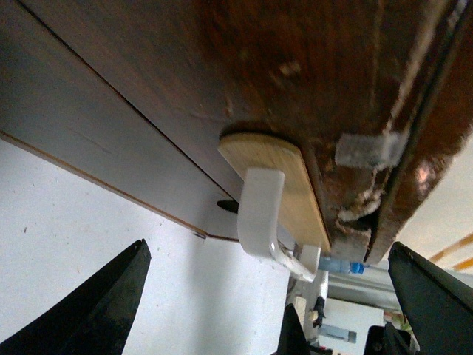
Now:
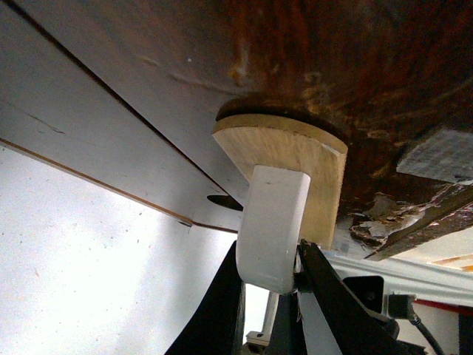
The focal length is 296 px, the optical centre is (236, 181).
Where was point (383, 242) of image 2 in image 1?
[368, 236]
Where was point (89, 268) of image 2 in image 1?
hidden
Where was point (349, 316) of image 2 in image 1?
on the gripper
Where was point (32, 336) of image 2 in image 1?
hidden
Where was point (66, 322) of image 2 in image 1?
hidden
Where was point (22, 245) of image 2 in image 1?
[68, 245]
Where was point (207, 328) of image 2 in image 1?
on the gripper
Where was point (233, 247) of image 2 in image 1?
on the gripper
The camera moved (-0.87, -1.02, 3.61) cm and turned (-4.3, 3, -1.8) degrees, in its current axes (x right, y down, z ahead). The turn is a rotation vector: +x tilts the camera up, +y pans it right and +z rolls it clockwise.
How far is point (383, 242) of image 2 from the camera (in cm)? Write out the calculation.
Same point in image 1: (368, 236)
Lens distortion: small
Without the rotation = (368, 236) rotated by (4.3, -3, 1.8) degrees = (347, 216)
Disparity in x = 347 - 383 = -36 px
Pixels from centre = 347 - 236 = 111 px
Depth = (focal length * move right - pixels from centre * move ahead) / disparity = (296 * (-0.87) - 111 * 3.61) / (-36) = (-257.52 - 400.71) / (-36) = -658.23 / (-36) = 18.3 cm
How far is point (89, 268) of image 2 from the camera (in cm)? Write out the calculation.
Same point in image 1: hidden, so can't triangulate
Estimated depth ≈ 21.5 cm
